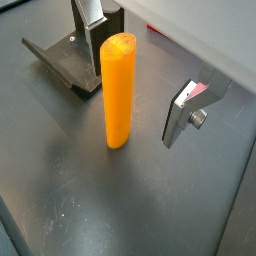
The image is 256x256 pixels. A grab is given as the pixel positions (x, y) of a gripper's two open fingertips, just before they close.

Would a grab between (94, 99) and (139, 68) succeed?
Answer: Yes

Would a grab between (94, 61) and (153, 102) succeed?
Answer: Yes

